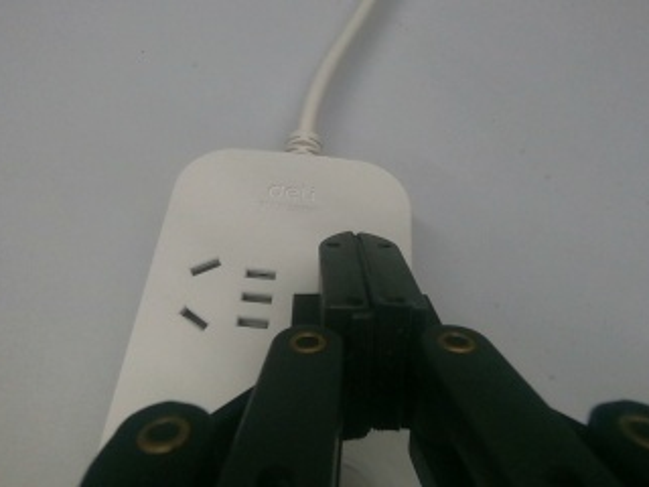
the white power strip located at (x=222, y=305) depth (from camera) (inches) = 4.6
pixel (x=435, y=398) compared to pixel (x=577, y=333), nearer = pixel (x=435, y=398)
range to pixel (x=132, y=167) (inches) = 6.5
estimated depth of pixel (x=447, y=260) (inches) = 6.3
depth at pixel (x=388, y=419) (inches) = 3.2
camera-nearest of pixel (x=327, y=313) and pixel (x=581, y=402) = pixel (x=327, y=313)
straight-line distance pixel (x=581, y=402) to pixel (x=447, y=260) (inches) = 2.4
